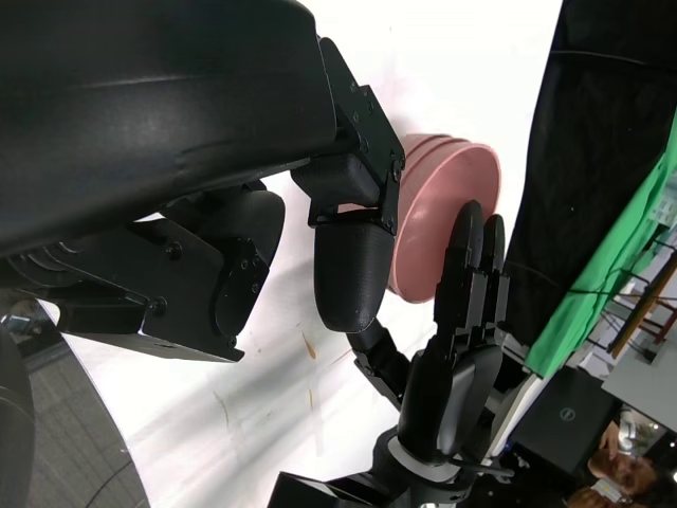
In the real scene, point (545,318) and point (85,485) are separated by 130 cm, point to point.
For point (85,485) versus point (602,446), the deeper object is point (602,446).
Of point (114,350) and point (545,318), the more remote from the camera is point (545,318).
Point (493,33) has a depth from the camera of 37 cm.
From the lens, point (570,435) is about 136 cm away.
